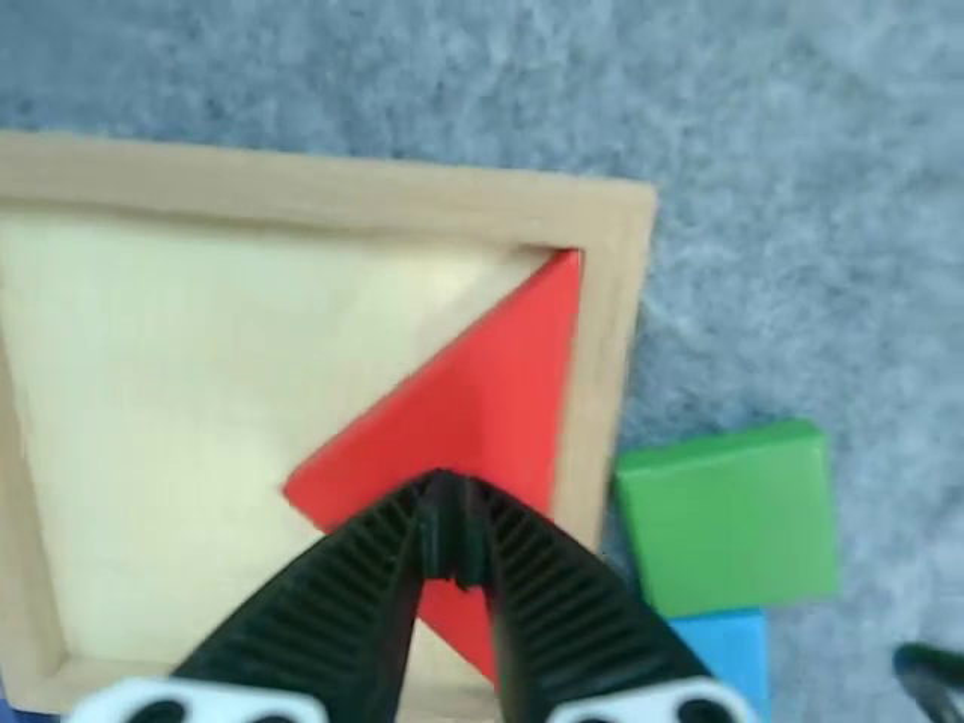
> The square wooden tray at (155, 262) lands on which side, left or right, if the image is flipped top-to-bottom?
left
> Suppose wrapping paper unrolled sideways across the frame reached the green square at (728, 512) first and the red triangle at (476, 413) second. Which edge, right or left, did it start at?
right
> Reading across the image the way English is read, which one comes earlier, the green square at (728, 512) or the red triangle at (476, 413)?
the red triangle
